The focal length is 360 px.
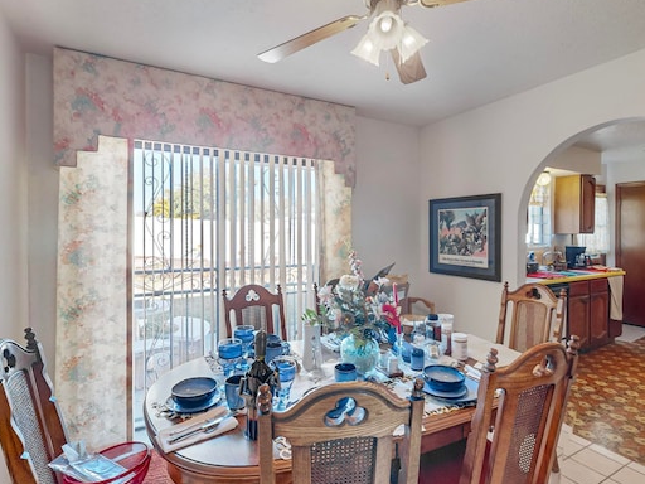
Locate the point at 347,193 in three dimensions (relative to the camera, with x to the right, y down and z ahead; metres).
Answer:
(0.25, -0.47, 3.43)

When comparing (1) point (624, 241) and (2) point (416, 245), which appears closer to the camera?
(2) point (416, 245)

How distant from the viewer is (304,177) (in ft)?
10.9

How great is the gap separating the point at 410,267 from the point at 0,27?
142 inches

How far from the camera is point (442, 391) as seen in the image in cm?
148

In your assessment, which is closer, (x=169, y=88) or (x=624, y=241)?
(x=169, y=88)

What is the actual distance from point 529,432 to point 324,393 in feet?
2.58

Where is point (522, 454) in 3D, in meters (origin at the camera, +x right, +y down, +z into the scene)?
(0.66, 0.70, 1.17)

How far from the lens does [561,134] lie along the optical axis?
2583mm

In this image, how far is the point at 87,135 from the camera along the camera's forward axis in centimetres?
245

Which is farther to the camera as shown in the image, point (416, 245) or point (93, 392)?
point (416, 245)

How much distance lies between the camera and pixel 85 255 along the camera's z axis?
2.50m

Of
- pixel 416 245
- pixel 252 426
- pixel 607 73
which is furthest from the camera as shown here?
pixel 416 245

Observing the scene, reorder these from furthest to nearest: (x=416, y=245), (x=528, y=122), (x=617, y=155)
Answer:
(x=617, y=155) > (x=416, y=245) > (x=528, y=122)

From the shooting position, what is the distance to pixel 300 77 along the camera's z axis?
2717mm

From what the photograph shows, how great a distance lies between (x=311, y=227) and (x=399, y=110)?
141 centimetres

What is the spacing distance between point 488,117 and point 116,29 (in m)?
2.89

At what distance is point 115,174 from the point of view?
262 cm

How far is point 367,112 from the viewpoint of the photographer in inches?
138

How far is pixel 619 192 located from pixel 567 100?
3969 millimetres

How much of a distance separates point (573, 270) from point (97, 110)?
5.23 m

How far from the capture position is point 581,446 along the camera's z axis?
2353mm

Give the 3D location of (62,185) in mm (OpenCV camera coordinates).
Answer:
(-1696, -372, 2469)
